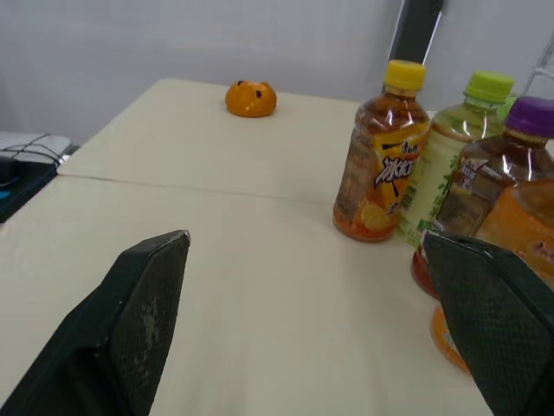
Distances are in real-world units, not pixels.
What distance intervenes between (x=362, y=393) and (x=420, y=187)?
0.592 ft

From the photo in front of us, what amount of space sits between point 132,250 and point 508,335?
3.19 inches

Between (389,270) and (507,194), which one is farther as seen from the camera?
(389,270)

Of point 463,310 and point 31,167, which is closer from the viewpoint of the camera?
point 463,310

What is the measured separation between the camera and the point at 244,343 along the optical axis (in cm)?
22.8

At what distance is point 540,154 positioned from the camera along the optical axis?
8.73 inches

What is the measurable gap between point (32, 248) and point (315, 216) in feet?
0.858

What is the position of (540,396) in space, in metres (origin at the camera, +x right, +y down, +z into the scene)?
(0.047, 0.034, 0.061)

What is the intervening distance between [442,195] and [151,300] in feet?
0.914

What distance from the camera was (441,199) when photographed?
0.290m

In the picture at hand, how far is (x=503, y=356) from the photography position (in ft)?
0.224

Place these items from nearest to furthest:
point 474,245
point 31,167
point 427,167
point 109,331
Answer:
point 109,331 → point 474,245 → point 427,167 → point 31,167

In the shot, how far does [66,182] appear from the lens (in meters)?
0.374

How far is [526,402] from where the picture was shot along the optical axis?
6.3 centimetres

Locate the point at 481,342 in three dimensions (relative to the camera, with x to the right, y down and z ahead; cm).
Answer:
(4.5, 3.0, 7.5)

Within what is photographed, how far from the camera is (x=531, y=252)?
0.186 m

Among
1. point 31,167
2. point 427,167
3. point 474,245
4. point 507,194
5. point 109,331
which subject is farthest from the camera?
point 31,167

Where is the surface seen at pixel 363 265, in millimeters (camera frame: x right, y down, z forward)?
(75, 52, 309)

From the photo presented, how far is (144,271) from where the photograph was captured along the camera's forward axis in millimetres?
69

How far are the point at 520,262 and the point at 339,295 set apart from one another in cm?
21.2

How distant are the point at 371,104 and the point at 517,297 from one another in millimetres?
246

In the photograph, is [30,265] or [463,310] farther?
[30,265]

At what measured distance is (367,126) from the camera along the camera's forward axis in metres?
0.282
